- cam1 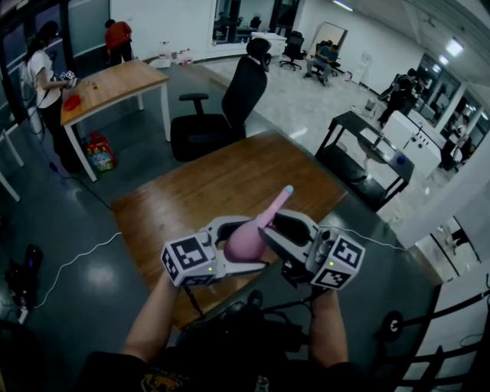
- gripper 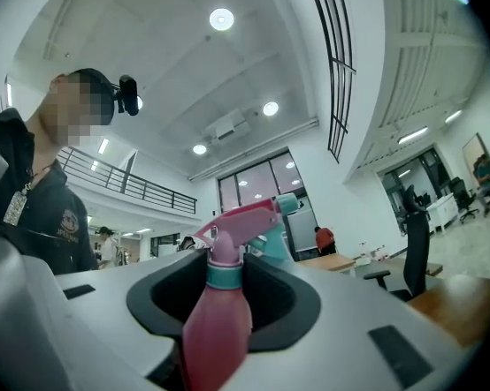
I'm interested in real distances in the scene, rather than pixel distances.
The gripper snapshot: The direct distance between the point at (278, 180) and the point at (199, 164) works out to 11.0 feet.
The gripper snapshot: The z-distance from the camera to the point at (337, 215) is 11.5 feet.
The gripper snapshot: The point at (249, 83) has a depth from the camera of 10.2 feet.
